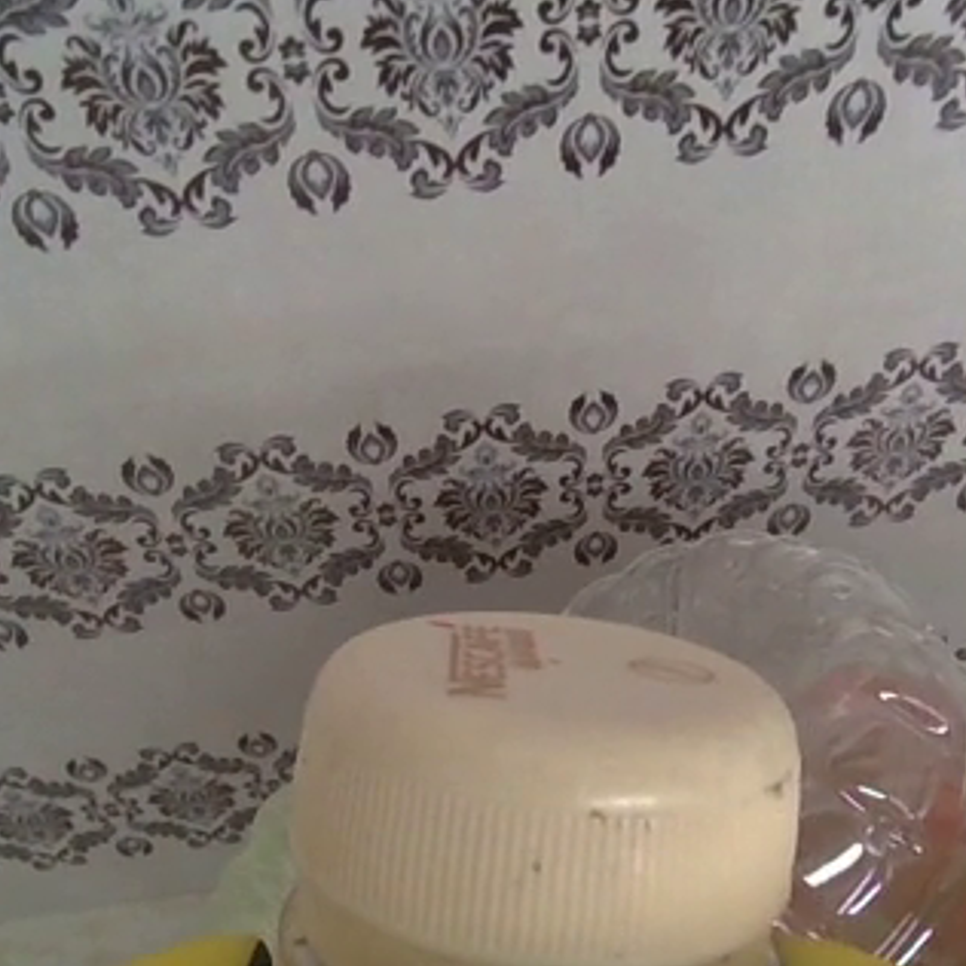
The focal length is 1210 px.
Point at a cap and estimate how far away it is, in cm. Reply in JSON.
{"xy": [545, 805], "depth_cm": 6.9}
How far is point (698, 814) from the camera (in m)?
0.071
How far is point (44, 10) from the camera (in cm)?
22.6
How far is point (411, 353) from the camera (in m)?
0.300
